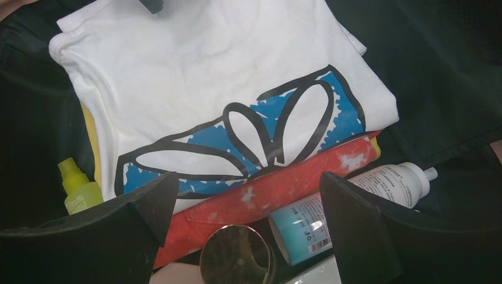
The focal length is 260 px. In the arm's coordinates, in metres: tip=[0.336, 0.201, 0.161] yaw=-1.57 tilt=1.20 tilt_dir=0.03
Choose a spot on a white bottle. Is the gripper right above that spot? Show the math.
White bottle: pixel (396, 181)
Going straight down, the gripper lands at: (254, 193)
Error right in the image ≈ 0.117 m
Error up in the image ≈ 0.007 m
Image right, in the arm's axes = (cos(yaw), sin(yaw)) = (cos(-1.57), sin(-1.57)) = (0.001, -1.000)
Image up, in the arm's axes = (-sin(yaw), cos(yaw)) = (1.000, 0.001)
Move = error right × image right + error up × image up = 0.117 × (0.001, -1.000) + 0.007 × (1.000, 0.001) = (0.007, -0.117) m
Goal = tip + move = (0.336, 0.201) + (0.007, -0.117) = (0.343, 0.084) m
Distance to move = √(0.007² + (-0.117)²) = 0.117 m
Lined up (within 0.02 m)? 0.117 ≥ 0.02, so no
